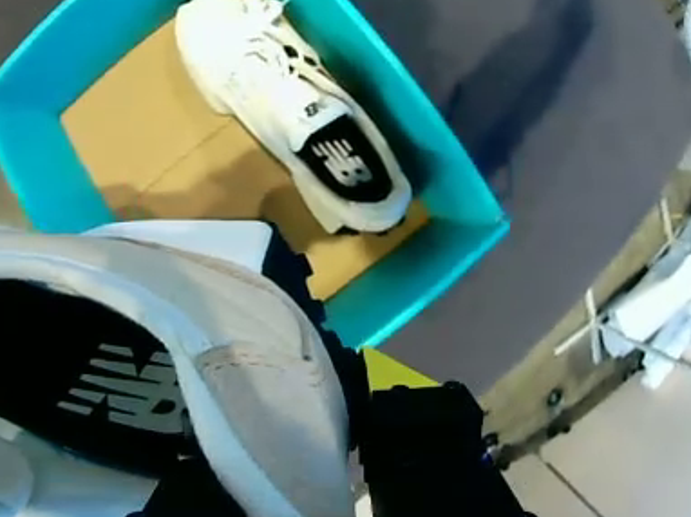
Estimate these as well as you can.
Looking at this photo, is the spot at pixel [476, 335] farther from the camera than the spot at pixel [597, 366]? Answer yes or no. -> No.
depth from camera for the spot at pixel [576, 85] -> Looks like 41.4 cm.
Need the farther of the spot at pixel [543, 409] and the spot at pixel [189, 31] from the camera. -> The spot at pixel [543, 409] is deeper.
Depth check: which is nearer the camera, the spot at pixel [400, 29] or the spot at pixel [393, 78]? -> That would be the spot at pixel [393, 78].
